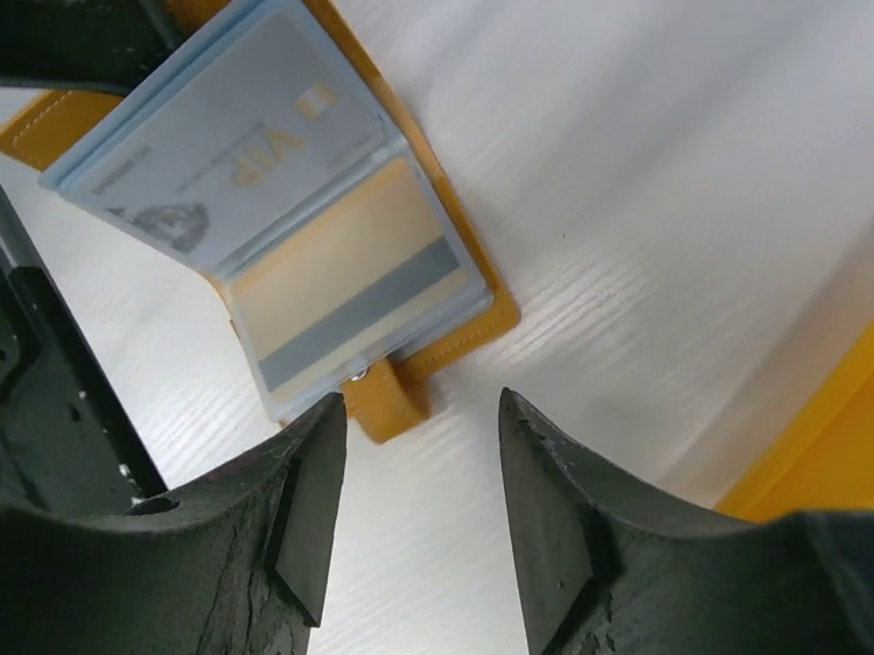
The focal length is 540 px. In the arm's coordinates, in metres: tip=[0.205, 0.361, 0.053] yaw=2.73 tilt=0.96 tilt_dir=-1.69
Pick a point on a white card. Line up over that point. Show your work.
White card: pixel (254, 164)
Where the gripper would land: (468, 393)
Offset right in the picture ≈ -0.061 m
Offset up in the picture ≈ 0.075 m
Picture right, in the arm's axes = (cos(yaw), sin(yaw)) = (cos(2.73), sin(2.73)) = (-0.916, 0.400)
Picture up, in the arm's axes = (-sin(yaw), cos(yaw)) = (-0.400, -0.916)
Move = offset right * picture right + offset up * picture up = -0.061 * (-0.916, 0.400) + 0.075 * (-0.400, -0.916) = (0.026, -0.093) m
Goal = tip + move = (0.205, 0.361) + (0.026, -0.093) = (0.231, 0.268) m
Length of the move = sqrt(0.026^2 + (-0.093)^2) = 0.097 m
Already lined up (within 0.02 m)? 0.097 >= 0.02, so no
